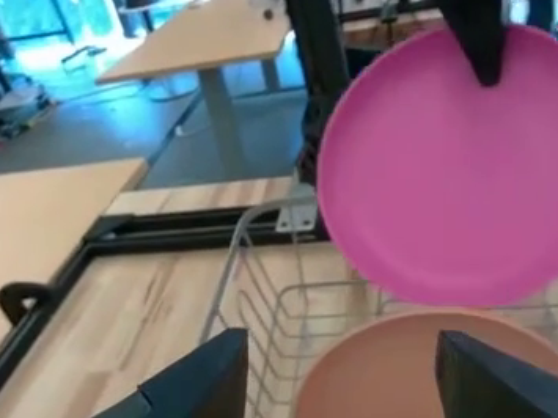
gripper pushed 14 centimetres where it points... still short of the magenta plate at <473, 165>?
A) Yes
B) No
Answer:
A)
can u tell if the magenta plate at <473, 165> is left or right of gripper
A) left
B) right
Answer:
B)
